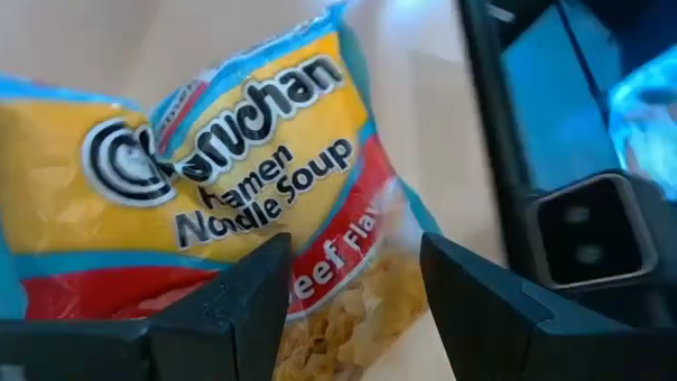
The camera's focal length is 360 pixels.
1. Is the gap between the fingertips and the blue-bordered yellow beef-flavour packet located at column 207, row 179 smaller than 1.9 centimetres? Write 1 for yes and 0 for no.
0
